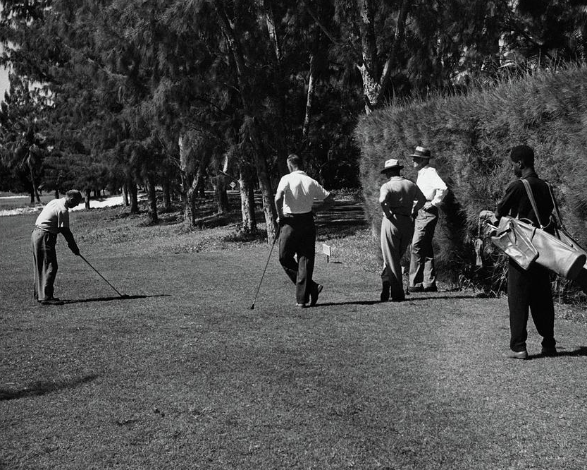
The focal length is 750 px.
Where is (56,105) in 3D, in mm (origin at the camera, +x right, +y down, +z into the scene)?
(-13399, -7318, 42288)

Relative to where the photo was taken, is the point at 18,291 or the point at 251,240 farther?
the point at 251,240

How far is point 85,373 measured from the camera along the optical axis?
21.6 ft

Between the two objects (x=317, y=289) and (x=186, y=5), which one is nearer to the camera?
(x=317, y=289)

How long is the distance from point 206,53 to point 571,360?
1590 cm

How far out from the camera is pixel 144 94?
914 inches

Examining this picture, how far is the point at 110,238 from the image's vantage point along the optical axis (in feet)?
101

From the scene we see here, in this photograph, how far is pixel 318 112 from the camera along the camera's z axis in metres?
23.8

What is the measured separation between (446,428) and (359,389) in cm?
105

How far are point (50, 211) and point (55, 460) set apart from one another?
6948 millimetres

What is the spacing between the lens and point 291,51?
2187 centimetres

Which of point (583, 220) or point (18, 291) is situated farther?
point (18, 291)

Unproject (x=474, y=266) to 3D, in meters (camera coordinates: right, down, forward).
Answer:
(2.71, 0.47, 11.24)

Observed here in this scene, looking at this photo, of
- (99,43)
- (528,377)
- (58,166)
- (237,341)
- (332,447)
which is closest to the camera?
(332,447)

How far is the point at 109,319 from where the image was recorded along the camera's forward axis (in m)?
9.34

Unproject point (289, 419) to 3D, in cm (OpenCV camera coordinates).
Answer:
(-3, 130, 528)

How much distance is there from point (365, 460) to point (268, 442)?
0.66 meters

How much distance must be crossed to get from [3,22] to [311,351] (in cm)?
3398

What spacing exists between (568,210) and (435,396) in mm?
3924

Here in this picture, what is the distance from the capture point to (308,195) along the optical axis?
9.55 m

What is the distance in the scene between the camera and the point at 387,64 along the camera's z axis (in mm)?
16379

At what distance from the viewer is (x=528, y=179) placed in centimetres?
665

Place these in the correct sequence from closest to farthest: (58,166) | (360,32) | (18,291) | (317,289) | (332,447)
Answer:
(332,447) < (317,289) < (18,291) < (360,32) < (58,166)
